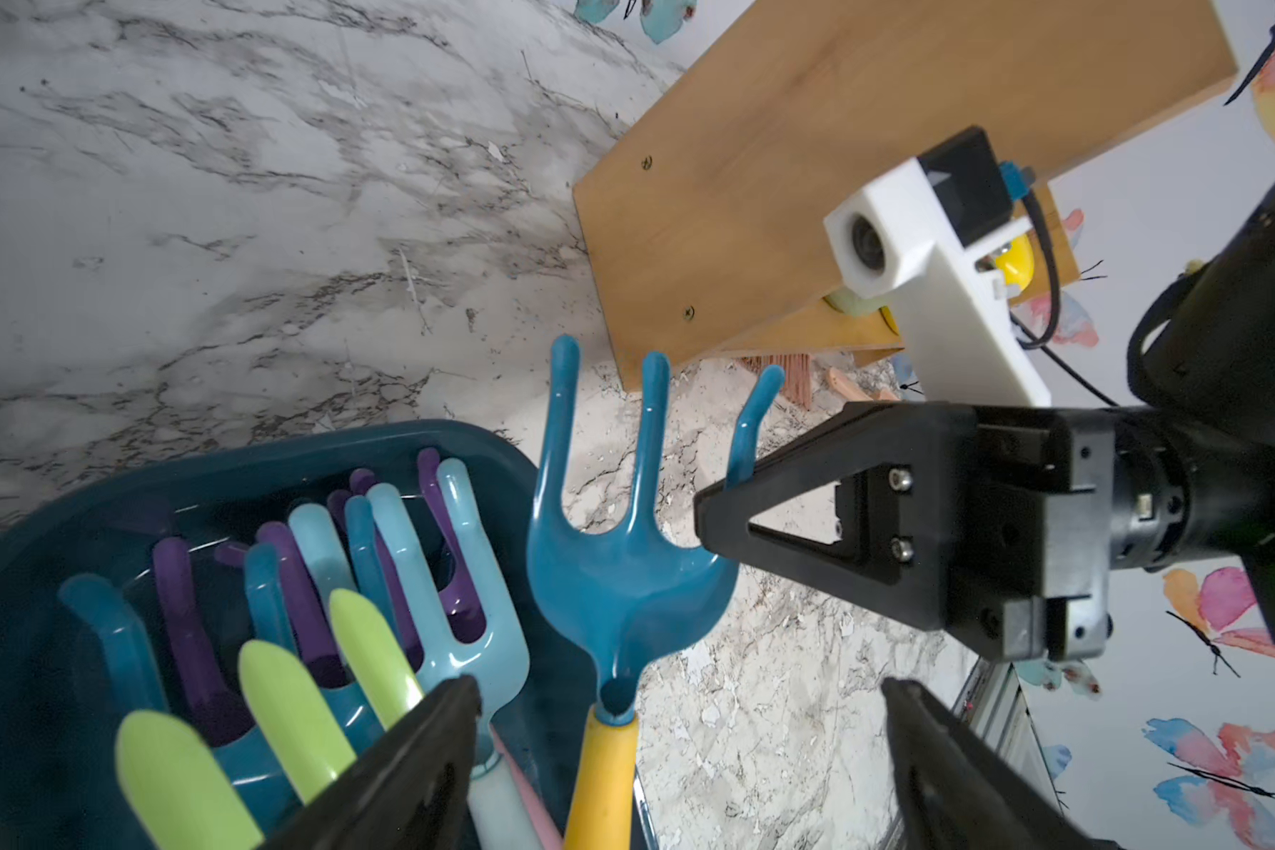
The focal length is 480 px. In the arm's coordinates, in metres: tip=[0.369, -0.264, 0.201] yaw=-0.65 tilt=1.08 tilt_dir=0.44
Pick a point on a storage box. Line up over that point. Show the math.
Storage box: pixel (244, 467)
Going straight down, the gripper lands at: (422, 682)
Error right in the image: about -0.082 m
Error up in the image: about 0.061 m
Image right, in the arm's axes = (cos(yaw), sin(yaw)) = (cos(-0.65), sin(-0.65)) = (0.796, -0.605)
Image up, in the arm's axes = (-sin(yaw), cos(yaw)) = (0.605, 0.796)
Move = error right * image right + error up * image up = -0.082 * (0.796, -0.605) + 0.061 * (0.605, 0.796) = (-0.028, 0.098) m
Target = tip + move = (0.369, -0.264) + (-0.028, 0.098) = (0.341, -0.166) m
Distance to move = sqrt((-0.028)^2 + 0.098^2) = 0.102 m
Lined up to begin with (within 0.02 m)? 0.102 >= 0.02, so no
